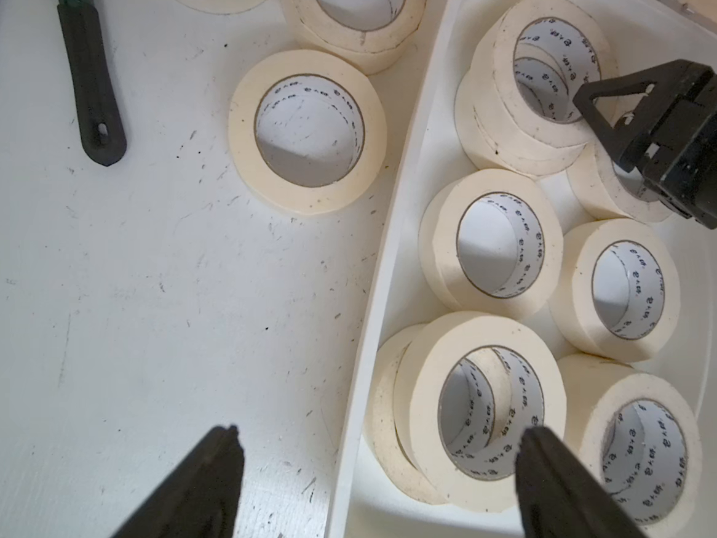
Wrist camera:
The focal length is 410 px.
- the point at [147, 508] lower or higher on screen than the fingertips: lower
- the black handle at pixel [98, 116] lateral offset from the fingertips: left: 8 in
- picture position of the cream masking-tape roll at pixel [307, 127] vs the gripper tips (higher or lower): higher
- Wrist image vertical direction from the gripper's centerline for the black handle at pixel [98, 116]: up
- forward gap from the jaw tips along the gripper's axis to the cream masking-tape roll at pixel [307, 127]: 11 in
